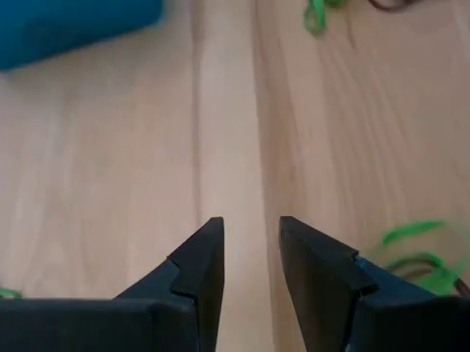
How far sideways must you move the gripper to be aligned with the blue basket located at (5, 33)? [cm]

left by 17.1 cm

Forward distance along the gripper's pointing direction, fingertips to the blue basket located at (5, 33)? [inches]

6.3 in

